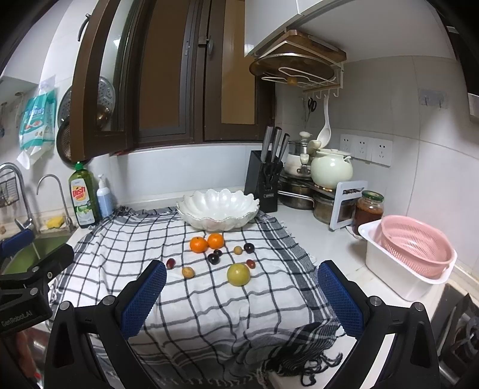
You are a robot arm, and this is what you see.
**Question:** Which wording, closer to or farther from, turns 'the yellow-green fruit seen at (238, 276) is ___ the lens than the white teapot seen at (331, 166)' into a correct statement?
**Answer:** Closer to.

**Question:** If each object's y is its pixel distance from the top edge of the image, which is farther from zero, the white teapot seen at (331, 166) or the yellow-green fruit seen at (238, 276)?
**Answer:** The yellow-green fruit.

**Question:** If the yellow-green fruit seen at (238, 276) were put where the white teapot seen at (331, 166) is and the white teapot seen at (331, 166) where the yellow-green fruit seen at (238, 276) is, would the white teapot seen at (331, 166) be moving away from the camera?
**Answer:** No.

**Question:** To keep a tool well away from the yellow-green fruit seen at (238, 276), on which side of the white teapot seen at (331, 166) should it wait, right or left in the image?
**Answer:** Right.

